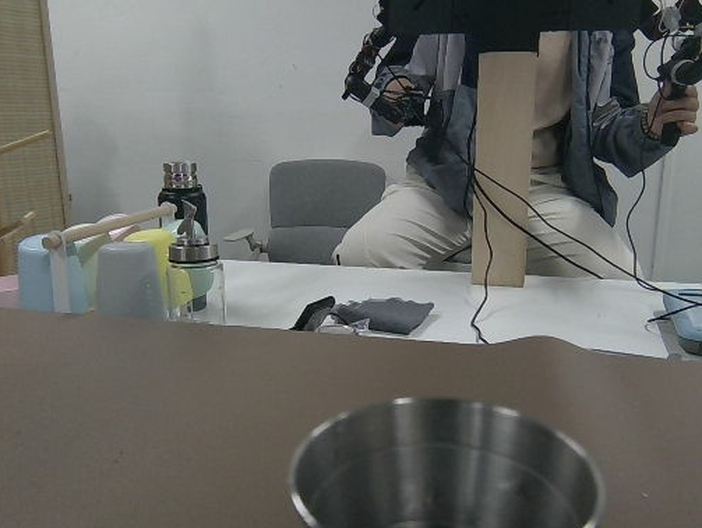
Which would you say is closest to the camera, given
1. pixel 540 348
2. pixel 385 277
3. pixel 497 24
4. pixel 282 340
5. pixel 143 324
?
pixel 540 348

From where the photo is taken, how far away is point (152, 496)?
0.34m

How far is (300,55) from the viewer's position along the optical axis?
244.2cm

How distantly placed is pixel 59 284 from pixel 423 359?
16.07 inches

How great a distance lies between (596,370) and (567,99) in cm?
110.4

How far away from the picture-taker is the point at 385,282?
1.17 metres

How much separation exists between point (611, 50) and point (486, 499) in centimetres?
140.1

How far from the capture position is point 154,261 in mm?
710

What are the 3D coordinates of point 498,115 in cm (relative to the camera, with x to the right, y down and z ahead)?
(24.8, -24.9, 108.6)

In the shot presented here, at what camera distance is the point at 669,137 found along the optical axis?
1239 millimetres

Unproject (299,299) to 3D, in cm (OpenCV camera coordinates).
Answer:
(-8.4, 5.9, 106.6)

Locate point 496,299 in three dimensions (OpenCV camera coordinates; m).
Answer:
(0.238, 0.058, 1.055)

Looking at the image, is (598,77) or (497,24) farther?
(598,77)

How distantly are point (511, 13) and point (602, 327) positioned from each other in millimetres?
520

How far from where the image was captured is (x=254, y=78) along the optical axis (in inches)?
98.52

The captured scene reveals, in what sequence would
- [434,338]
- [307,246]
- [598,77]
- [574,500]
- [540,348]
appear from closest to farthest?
1. [574,500]
2. [540,348]
3. [434,338]
4. [598,77]
5. [307,246]

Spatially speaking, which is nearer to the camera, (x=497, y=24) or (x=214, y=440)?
(x=214, y=440)

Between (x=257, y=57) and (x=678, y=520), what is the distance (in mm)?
2407

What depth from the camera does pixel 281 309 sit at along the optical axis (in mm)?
1015

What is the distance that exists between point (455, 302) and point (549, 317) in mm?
155

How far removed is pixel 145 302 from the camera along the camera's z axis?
698 mm

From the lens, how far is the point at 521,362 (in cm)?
51.0

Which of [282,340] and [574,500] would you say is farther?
[282,340]
